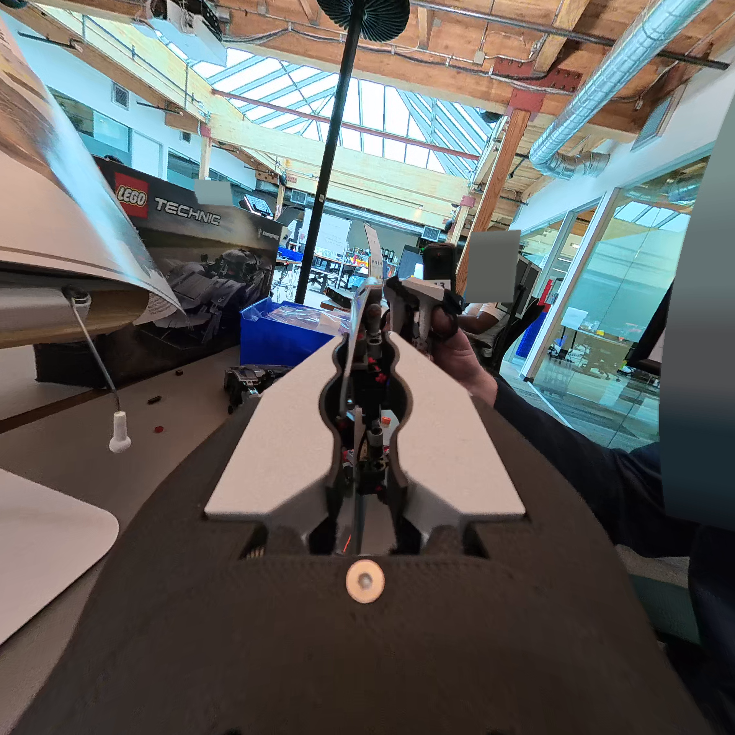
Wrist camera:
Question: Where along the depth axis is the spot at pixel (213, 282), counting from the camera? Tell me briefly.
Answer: From the viewpoint of this photo, the spot at pixel (213, 282) is 51.3 cm away.

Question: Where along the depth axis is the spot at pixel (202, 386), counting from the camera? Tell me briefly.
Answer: From the viewpoint of this photo, the spot at pixel (202, 386) is 46.1 cm away.

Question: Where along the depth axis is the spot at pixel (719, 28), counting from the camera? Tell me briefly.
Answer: From the viewpoint of this photo, the spot at pixel (719, 28) is 244.6 cm away.

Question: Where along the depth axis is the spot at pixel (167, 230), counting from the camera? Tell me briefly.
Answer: From the viewpoint of this photo, the spot at pixel (167, 230) is 39.9 cm away.

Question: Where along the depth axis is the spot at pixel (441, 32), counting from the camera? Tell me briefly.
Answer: From the viewpoint of this photo, the spot at pixel (441, 32) is 324.4 cm away.

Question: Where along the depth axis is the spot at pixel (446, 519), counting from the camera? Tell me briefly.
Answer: From the viewpoint of this photo, the spot at pixel (446, 519) is 6.4 cm away.

